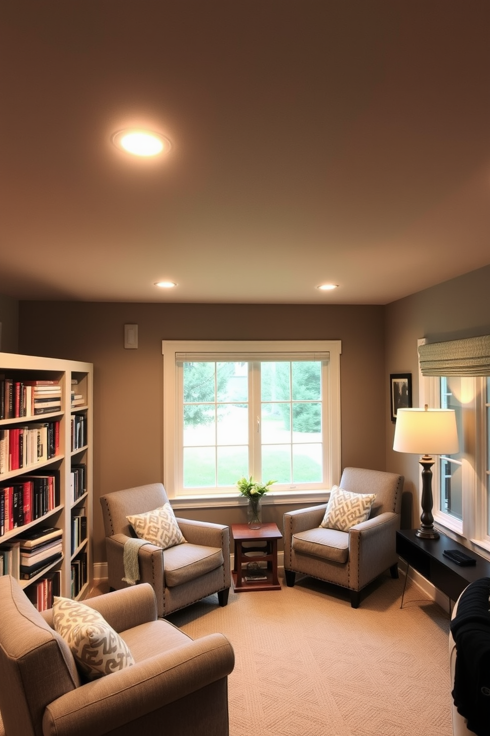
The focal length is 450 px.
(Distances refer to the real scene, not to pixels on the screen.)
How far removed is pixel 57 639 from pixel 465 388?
2.81 metres

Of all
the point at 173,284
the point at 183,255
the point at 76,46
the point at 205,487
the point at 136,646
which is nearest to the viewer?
the point at 76,46

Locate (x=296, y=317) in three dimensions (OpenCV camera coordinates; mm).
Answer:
(492, -482, 4262)

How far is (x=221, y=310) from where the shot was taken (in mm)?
4160

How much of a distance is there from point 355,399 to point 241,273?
204 centimetres

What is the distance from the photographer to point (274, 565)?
372 cm

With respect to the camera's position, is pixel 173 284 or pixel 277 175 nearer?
pixel 277 175

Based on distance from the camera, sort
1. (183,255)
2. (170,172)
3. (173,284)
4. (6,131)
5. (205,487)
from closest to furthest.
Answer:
(6,131), (170,172), (183,255), (173,284), (205,487)

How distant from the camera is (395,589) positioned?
12.0 ft

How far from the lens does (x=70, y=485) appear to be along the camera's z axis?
10.7ft

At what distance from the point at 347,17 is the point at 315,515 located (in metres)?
3.69

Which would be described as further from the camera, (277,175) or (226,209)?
(226,209)

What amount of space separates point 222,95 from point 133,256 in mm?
1549

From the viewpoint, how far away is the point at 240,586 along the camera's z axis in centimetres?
369

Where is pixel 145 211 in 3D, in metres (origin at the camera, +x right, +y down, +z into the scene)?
(-0.40, -0.62, 1.79)

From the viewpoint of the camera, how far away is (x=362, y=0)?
0.78m

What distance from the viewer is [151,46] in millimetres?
879

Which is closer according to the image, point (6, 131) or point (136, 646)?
point (6, 131)

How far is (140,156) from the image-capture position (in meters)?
1.32

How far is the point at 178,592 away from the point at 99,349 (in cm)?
211

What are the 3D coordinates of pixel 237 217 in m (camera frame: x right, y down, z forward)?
(-0.03, -0.63, 1.87)

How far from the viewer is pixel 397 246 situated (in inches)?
92.4

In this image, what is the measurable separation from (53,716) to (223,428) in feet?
9.51
